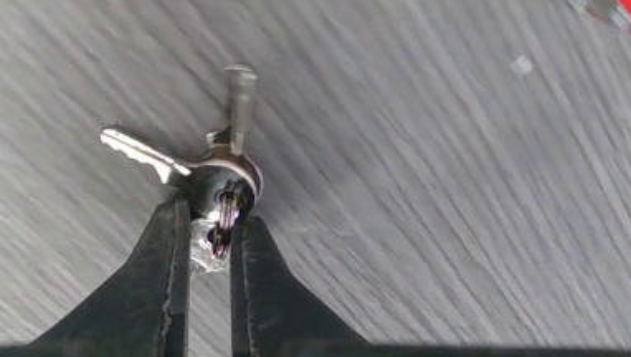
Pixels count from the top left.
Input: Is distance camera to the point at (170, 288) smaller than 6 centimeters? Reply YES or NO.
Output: NO
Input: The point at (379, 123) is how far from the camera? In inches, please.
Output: 5.7 inches
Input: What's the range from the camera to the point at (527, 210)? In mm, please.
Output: 163 millimeters
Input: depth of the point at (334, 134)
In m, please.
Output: 0.144 meters
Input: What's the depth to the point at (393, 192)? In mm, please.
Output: 154 millimeters
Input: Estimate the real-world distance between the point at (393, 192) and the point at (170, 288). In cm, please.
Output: 6.8 centimeters
